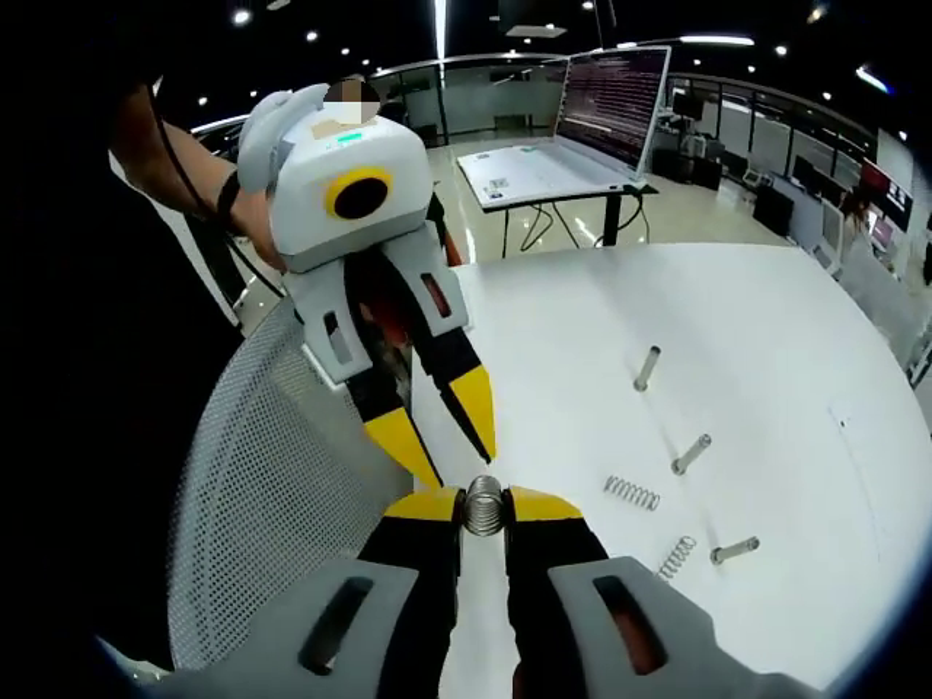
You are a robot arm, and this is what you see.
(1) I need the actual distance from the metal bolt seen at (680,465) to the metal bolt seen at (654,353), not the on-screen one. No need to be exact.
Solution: 4 inches
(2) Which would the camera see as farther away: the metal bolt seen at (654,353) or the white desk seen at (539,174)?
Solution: the white desk
